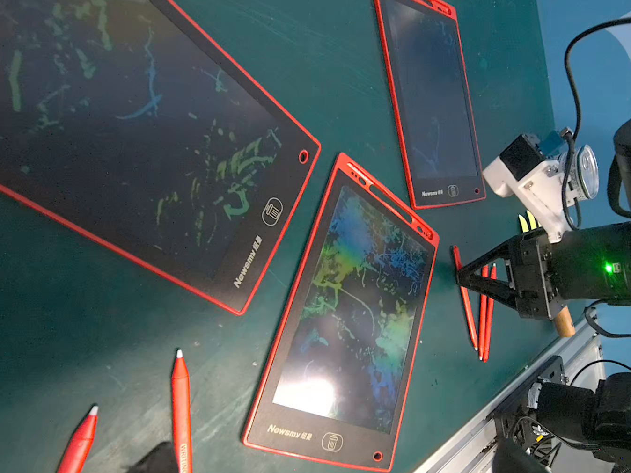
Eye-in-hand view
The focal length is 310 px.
**How distant is the writing tablet at pixel [417, 22] from the gripper fingertips, in metres? Answer in JSON.**
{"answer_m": 0.391}

